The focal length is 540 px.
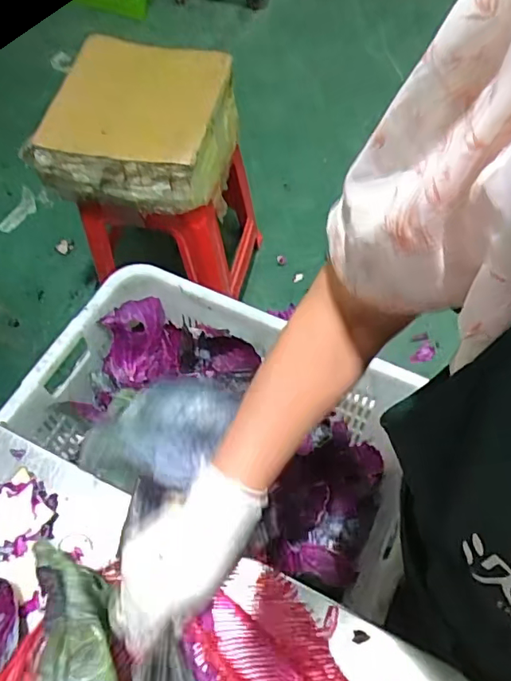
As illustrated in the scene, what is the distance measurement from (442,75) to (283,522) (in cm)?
77.0

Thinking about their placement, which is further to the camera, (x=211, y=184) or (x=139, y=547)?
(x=211, y=184)

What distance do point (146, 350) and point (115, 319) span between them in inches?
3.11

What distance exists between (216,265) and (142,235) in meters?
0.180

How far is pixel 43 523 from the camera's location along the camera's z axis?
498mm

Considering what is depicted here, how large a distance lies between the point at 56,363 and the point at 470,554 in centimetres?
67.5

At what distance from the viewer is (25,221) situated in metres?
1.529

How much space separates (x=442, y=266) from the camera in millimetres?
271

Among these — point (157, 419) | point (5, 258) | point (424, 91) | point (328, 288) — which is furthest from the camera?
point (5, 258)

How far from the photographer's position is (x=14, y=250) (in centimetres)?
147.7

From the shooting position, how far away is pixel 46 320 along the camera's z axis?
141.7 centimetres

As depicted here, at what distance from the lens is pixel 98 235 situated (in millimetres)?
1154

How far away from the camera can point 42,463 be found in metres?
0.534

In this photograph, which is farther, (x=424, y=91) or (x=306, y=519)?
(x=306, y=519)

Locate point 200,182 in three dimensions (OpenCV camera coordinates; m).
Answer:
(-0.099, -0.282, 0.961)

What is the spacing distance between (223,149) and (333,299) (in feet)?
2.555

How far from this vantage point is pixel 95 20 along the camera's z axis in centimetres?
176.4

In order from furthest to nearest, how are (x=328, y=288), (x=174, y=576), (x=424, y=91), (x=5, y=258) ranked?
(x=5, y=258) → (x=174, y=576) → (x=328, y=288) → (x=424, y=91)

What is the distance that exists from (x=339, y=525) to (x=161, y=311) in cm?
46.7

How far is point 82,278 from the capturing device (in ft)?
4.681

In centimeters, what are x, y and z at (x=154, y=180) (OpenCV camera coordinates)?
(-17.4, -27.7, 93.1)

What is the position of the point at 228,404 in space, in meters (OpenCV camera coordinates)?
(-0.026, 0.062, 0.520)

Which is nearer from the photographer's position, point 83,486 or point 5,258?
point 83,486
